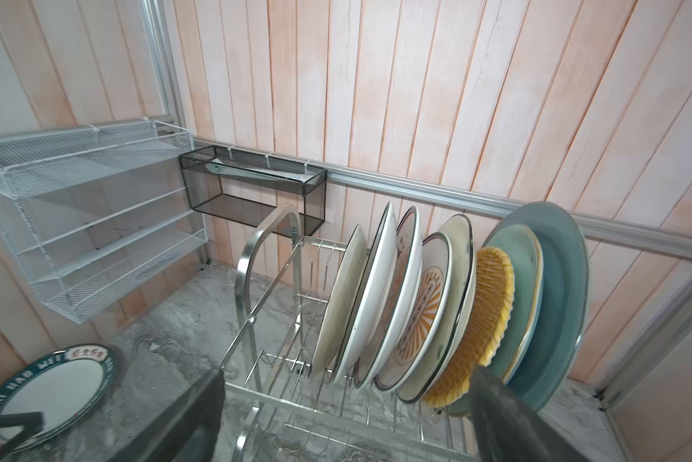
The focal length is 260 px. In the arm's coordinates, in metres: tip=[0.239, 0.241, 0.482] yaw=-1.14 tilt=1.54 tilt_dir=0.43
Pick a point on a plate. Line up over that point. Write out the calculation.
Plate: at (402, 295)
Where the gripper would land: below the image
Gap right in the image ≈ 0.051 m
Gap up in the image ≈ 0.108 m
Image right, in the arm's axes = (cos(yaw), sin(yaw)) = (cos(-1.14), sin(-1.14)) = (0.418, -0.909)
Image up, in the arm's axes = (-sin(yaw), cos(yaw)) = (0.909, 0.418)
Move = gap right × image right + gap up × image up = 0.051 × (0.418, -0.909) + 0.108 × (0.909, 0.418) = (0.119, -0.001) m
Goal = tip + move = (0.239, 0.241) + (0.119, -0.001) = (0.358, 0.240) m
Distance to move = √(0.119² + (-0.001)²) = 0.119 m
Lined up already (within 0.02 m)? 0.119 ≥ 0.02, so no
